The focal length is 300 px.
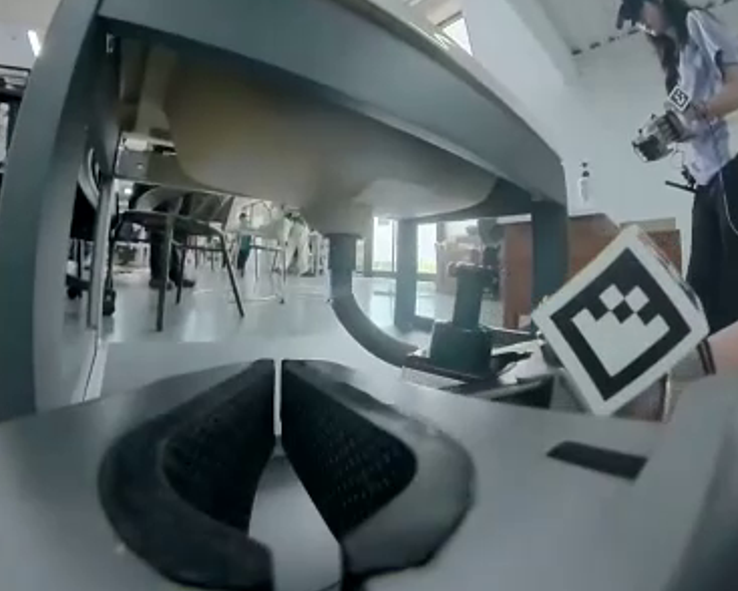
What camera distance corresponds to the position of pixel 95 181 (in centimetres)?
66.9

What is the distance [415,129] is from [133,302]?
56.83 inches

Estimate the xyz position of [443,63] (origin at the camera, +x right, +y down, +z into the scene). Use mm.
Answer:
(75, -185, 212)

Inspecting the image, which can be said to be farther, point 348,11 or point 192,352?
point 192,352

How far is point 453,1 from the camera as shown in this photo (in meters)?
3.486

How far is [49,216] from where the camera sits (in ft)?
0.242

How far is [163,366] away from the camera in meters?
0.327

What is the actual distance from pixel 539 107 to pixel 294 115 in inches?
160.08

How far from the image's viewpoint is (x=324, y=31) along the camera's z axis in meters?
0.132

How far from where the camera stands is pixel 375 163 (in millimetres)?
276

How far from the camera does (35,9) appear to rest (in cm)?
162.8

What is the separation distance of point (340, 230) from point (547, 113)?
3.912m

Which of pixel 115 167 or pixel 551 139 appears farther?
pixel 551 139

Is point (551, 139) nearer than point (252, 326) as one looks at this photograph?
Yes

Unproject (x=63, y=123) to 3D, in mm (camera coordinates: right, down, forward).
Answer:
(-115, -61, 64)

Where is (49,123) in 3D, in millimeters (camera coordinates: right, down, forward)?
(-114, -57, 58)

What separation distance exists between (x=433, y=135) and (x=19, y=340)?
27.2 centimetres

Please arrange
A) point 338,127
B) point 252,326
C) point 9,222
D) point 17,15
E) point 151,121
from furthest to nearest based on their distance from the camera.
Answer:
point 17,15 → point 252,326 → point 151,121 → point 338,127 → point 9,222

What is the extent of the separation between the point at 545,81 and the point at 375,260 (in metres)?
3.778

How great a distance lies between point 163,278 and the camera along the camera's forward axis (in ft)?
2.717

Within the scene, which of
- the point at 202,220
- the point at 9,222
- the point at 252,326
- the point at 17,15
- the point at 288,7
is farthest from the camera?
the point at 17,15

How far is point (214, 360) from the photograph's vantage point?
1.245 feet

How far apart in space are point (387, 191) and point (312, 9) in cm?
22.3
